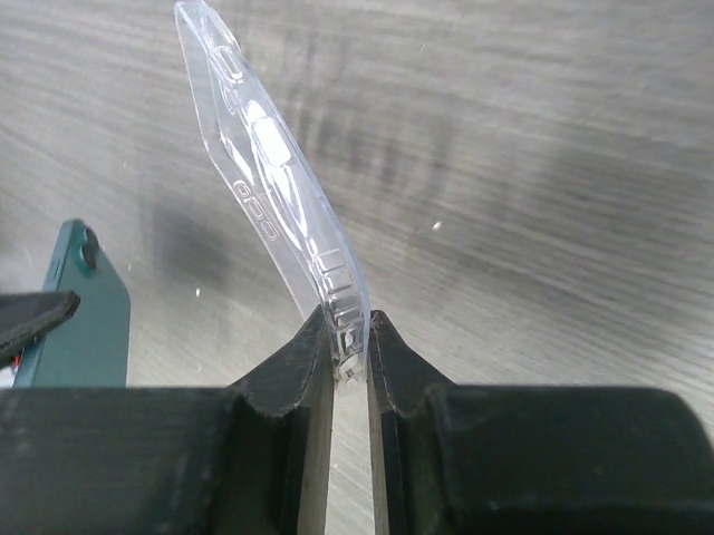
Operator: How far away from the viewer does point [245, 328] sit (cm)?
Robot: I'd say 25.7 cm.
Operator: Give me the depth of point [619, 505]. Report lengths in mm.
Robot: Its depth is about 29 mm.
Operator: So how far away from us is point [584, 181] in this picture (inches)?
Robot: Point [584, 181] sits about 5.3 in away.
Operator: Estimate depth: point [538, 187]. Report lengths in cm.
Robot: Point [538, 187] sits about 14.2 cm away.
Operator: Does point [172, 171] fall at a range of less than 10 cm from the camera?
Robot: No
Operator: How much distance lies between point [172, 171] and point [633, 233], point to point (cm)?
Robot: Looks like 23.1 cm.
